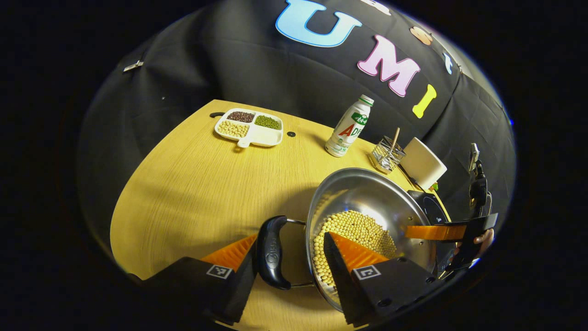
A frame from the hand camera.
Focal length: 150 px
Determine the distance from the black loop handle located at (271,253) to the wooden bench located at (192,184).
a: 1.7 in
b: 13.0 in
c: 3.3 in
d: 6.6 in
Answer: d
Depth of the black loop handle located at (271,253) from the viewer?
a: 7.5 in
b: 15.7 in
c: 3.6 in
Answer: c
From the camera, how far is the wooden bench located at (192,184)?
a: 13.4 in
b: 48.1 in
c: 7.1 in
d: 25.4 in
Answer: c
